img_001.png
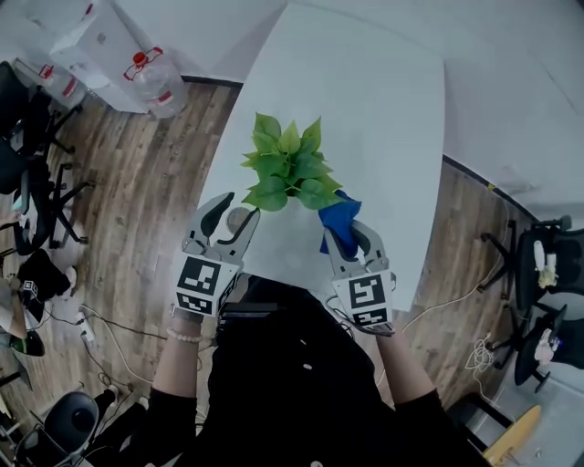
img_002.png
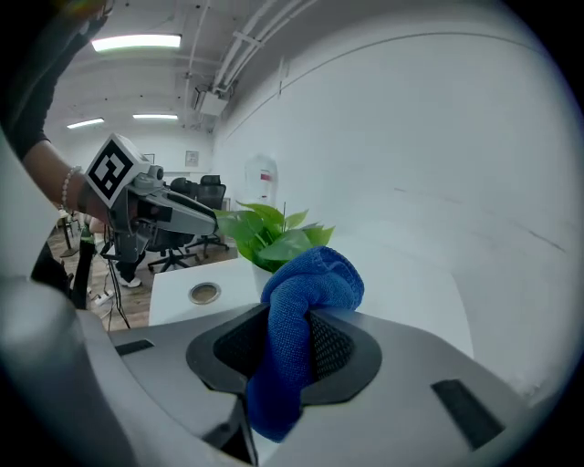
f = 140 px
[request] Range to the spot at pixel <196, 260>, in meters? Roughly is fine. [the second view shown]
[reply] Roughly 1.6 m from the viewpoint.
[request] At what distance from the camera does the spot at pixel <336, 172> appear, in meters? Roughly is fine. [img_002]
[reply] I'd say 0.8 m.
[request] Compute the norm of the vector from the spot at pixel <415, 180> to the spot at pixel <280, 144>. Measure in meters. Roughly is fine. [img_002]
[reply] The distance is about 1.2 m.
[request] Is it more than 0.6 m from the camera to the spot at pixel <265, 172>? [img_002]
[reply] Yes.
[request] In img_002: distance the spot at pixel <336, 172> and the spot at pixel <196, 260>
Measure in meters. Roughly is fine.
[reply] It's about 1.9 m.
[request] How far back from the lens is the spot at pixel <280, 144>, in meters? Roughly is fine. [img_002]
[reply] 1.2 m from the camera.
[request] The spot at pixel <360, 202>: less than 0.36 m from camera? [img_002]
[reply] No.
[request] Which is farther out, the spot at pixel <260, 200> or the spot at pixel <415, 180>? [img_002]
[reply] The more distant is the spot at pixel <260, 200>.
